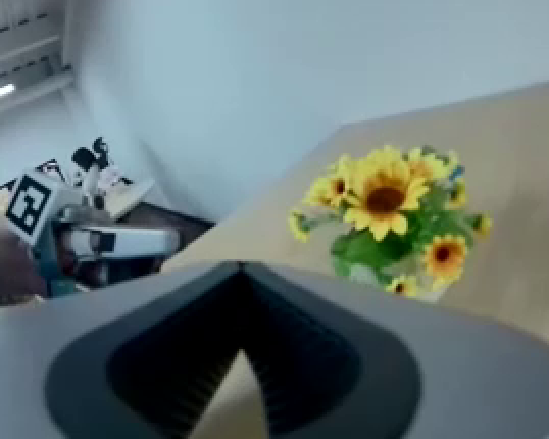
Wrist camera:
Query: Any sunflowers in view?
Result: yes
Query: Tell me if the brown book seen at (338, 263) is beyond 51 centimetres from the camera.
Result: not in this picture
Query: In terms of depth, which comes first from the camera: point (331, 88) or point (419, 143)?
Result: point (419, 143)
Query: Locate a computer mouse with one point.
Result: not in frame
